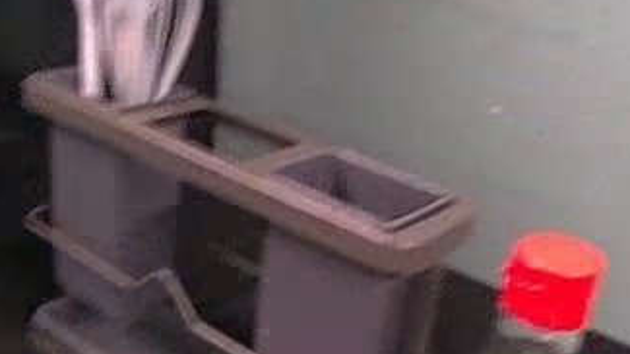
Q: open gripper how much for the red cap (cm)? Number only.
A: 3.0
